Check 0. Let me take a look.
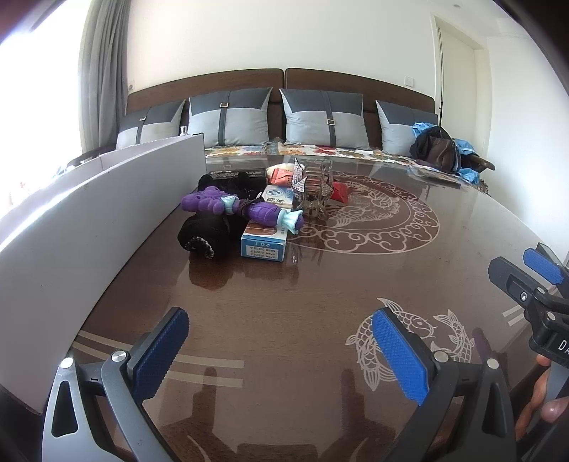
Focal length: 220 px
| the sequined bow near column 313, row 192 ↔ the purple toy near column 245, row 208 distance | 95 millimetres |
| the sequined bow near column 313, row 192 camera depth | 260 millimetres |
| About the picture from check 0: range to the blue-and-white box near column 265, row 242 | 198 millimetres |
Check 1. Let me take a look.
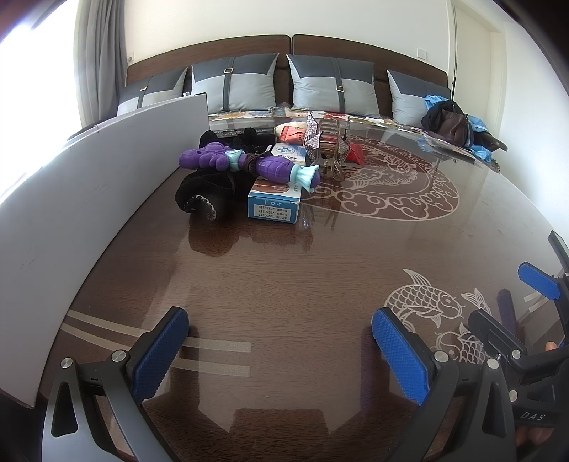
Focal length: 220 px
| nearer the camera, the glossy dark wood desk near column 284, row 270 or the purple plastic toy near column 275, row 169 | the glossy dark wood desk |
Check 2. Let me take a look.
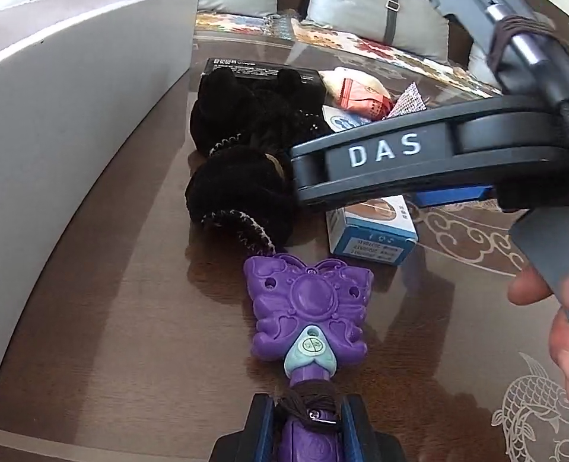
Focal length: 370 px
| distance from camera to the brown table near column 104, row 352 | 128 millimetres |
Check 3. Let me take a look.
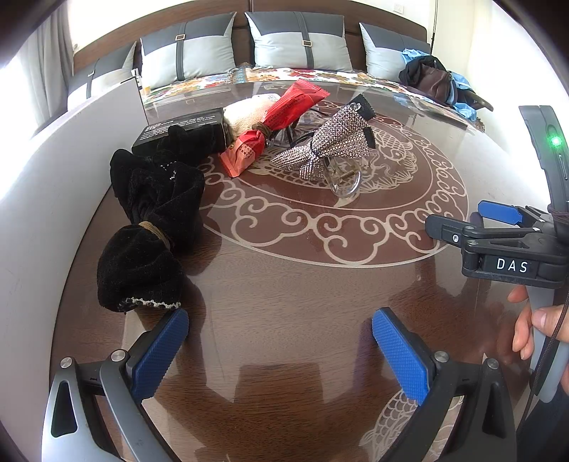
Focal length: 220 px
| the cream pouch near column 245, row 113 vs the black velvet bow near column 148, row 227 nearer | the black velvet bow |
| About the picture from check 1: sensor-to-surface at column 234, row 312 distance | 122 millimetres |
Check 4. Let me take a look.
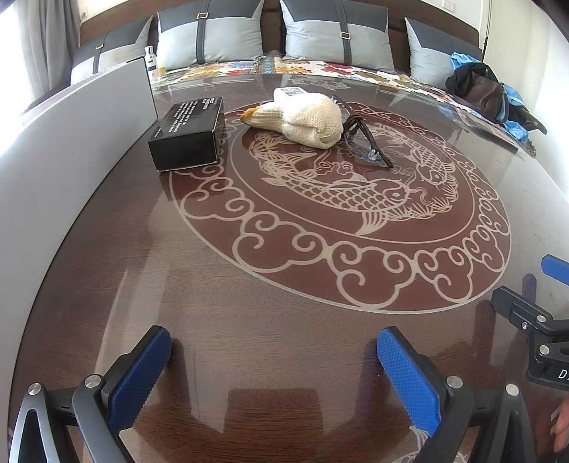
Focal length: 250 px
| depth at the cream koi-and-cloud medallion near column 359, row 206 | 177 millimetres |
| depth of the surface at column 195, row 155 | 194 millimetres |
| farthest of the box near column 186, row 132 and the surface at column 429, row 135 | the surface at column 429, row 135 |
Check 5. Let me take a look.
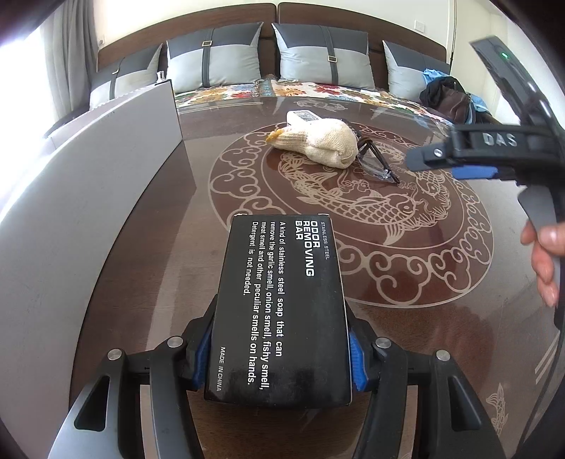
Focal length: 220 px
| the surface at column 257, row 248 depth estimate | 111 millimetres |
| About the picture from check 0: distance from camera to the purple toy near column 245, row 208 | 208 millimetres |
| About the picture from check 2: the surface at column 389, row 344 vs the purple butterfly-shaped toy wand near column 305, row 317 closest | the purple butterfly-shaped toy wand near column 305, row 317 |
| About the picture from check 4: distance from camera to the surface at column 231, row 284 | 130 millimetres |
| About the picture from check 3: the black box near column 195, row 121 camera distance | 195 millimetres |
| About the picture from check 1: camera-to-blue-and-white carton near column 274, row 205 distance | 170 millimetres |
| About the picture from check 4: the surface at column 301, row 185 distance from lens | 190 millimetres |
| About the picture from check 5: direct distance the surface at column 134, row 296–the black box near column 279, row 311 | 112 millimetres |
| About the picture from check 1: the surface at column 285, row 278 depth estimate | 141 millimetres |
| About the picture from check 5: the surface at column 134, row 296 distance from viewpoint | 130 millimetres |
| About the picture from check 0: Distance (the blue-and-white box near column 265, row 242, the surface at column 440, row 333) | 174 millimetres |
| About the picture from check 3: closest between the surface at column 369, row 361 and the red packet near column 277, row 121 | the surface at column 369, row 361 |
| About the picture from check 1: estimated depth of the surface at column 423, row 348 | 66 millimetres |
